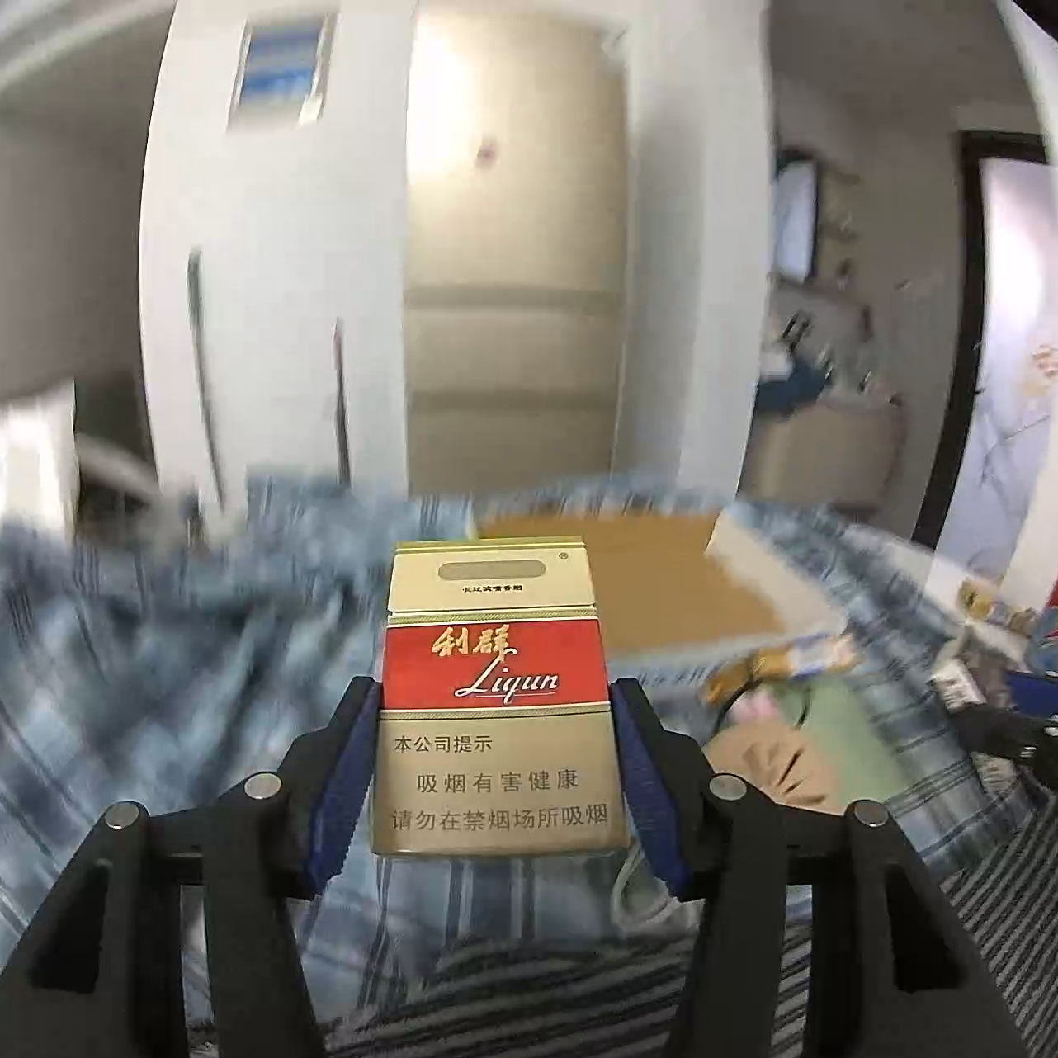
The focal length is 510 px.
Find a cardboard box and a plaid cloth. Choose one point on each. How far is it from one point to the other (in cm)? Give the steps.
Cardboard box: at (497, 758), depth ≈ 10.5 cm
Plaid cloth: at (71, 701), depth ≈ 18.0 cm
Offset across the image ≈ 21.4 cm
Depth offset = 18.0 - 10.5 = 7.5 cm
Total distance = √(offset across the image² + depth offset²) = √(21.4² + 7.5²) = 22.7 cm
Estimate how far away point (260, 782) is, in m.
0.08
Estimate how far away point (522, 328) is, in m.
1.08
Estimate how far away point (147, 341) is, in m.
1.31
